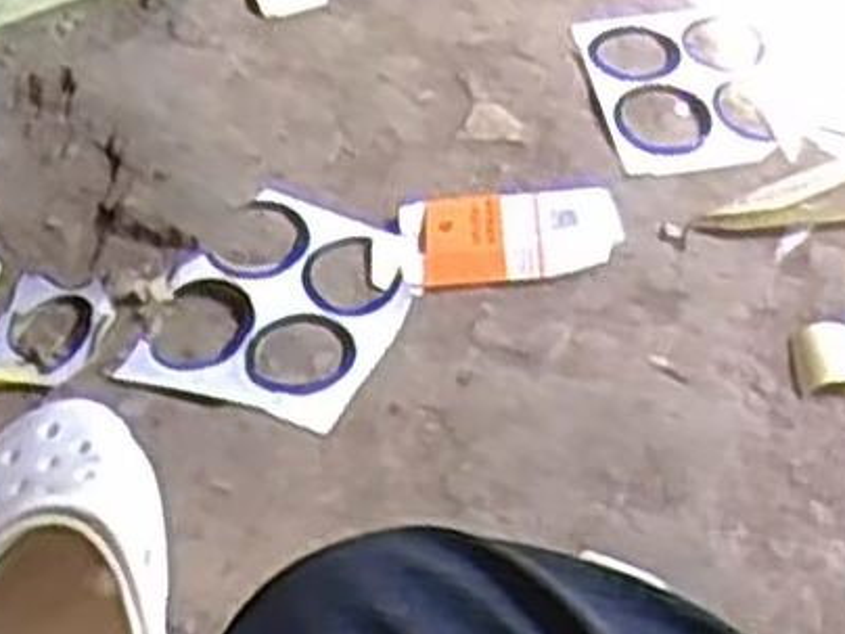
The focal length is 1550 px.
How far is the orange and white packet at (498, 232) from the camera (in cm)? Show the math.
Edges: (401, 248), (622, 226)
Real span ≈ 12.4 cm
Span in pixels = √((622 - 401)² + (248 - 226)²) = 222 px
Distance = focal length · real span / span in pixels = 1550 · 12.4 / 222 = 86.6 cm
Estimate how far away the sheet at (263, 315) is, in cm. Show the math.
Edges: (110, 375), (410, 208)
Real span ≈ 18.4 cm
Span in pixels = √((410 - 110)² + (375 - 208)²) = 343 px
Distance = focal length · real span / span in pixels = 1550 · 18.4 / 343 = 83.1 cm
